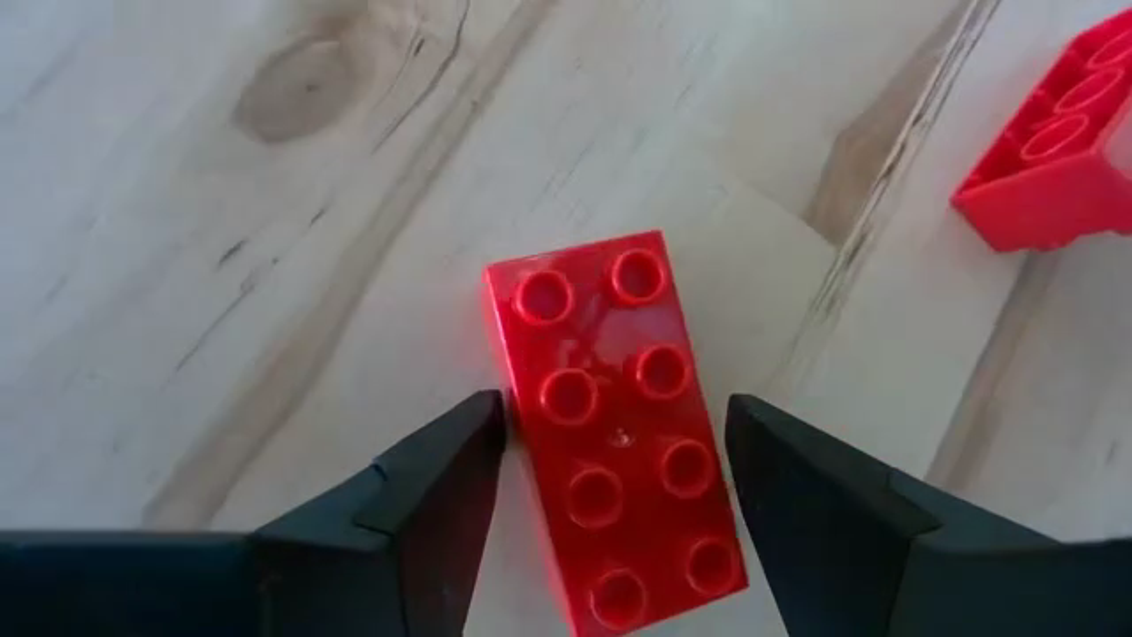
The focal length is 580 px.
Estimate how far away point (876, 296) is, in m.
0.124
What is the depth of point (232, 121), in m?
0.101
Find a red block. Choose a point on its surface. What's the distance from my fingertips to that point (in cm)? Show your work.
Where the fingertips would meet: pixel (623, 424), depth ≈ 11.0 cm
Red block: pixel (618, 430), depth ≈ 8.7 cm
Forward = object depth - fingertip depth = 8.7 - 11.0 = -2.3 cm
Right of the fingertips ≈ -0.3 cm
Down from the fingertips ≈ -0.3 cm
Total distance = √(forward² + right² + down²) = √((-2.3)² + (-0.3)² + (-0.3)²) = 2.3 cm
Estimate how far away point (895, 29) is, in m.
0.130
